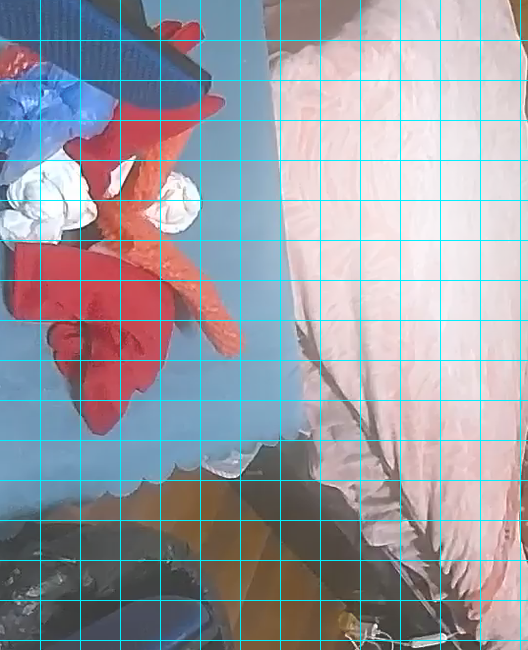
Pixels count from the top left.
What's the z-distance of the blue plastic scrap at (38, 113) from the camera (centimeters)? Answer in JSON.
{"result_cm": 31.7}
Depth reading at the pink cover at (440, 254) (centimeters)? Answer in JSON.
{"result_cm": 98.4}
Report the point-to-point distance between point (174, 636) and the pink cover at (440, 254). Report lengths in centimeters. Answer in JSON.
{"result_cm": 95.9}
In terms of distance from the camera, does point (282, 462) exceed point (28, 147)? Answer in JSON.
{"result": true}
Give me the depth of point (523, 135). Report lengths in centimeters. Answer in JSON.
{"result_cm": 180.5}
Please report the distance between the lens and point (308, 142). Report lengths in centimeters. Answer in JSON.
{"result_cm": 72.3}
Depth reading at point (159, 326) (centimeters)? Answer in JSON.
{"result_cm": 39.6}
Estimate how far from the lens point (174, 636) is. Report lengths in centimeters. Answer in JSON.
{"result_cm": 9.5}
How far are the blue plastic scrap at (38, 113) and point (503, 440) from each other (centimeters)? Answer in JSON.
{"result_cm": 130.1}
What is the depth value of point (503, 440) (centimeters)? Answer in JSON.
{"result_cm": 133.9}
